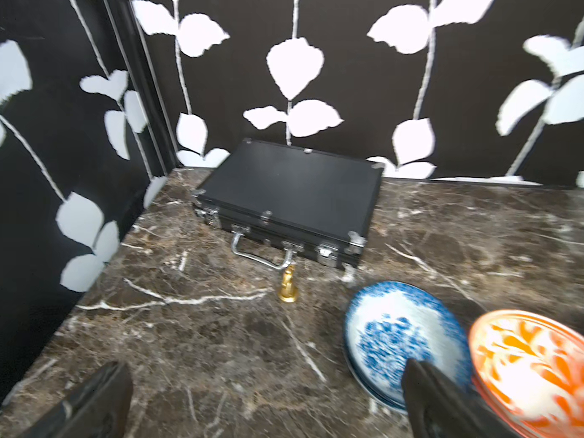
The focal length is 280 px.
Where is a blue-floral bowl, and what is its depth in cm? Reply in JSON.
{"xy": [401, 340], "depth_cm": 32.2}
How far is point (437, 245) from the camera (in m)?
0.453
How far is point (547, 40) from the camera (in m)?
0.428
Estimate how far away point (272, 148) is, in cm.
58.2
